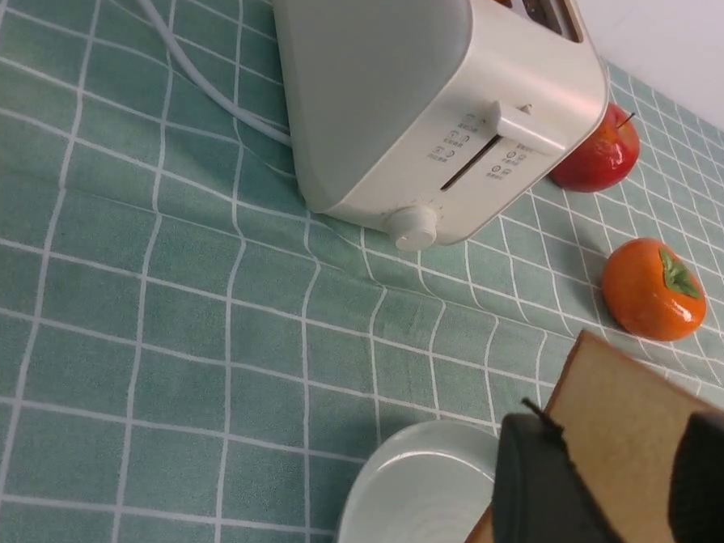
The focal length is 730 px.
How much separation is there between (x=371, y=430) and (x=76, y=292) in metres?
0.179

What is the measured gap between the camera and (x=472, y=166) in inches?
16.34

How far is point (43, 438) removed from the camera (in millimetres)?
294

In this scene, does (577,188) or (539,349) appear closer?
(539,349)

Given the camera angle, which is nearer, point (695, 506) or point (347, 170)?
point (695, 506)

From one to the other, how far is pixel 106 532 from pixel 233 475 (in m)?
0.067

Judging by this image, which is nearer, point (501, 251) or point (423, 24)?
point (423, 24)

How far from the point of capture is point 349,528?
359mm

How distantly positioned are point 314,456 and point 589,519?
11.96 inches

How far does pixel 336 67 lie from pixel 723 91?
2.270 feet

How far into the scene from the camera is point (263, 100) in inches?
18.80

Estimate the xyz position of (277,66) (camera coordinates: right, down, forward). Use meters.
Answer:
(-0.059, -0.141, 0.504)

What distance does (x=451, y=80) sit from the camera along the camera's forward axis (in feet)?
1.160

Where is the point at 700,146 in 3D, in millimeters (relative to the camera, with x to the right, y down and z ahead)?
(444, -164, 987)

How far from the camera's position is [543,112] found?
39.3cm

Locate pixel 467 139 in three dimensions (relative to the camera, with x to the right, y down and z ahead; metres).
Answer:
(0.056, -0.070, 0.392)

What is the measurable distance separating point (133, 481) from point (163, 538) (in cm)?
2.8

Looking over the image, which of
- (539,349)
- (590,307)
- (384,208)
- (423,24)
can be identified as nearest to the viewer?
(423,24)

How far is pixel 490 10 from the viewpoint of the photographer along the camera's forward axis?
0.360 meters

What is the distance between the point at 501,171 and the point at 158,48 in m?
0.215

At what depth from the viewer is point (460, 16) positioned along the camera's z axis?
35.5 cm

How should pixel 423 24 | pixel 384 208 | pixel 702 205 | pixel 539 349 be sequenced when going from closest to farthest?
pixel 423 24
pixel 384 208
pixel 539 349
pixel 702 205

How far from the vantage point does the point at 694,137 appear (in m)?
0.989
